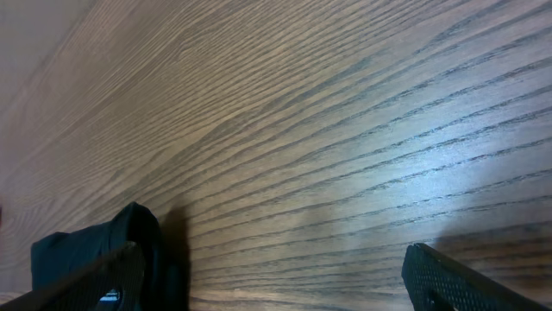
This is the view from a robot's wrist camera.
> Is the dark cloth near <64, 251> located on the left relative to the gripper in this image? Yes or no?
yes
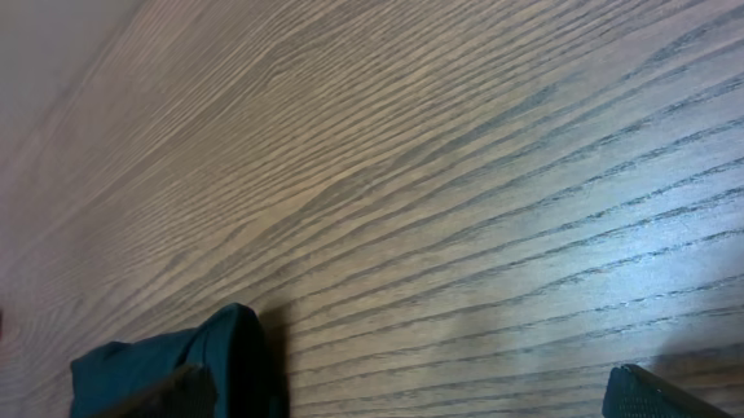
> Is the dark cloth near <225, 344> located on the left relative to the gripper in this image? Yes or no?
yes
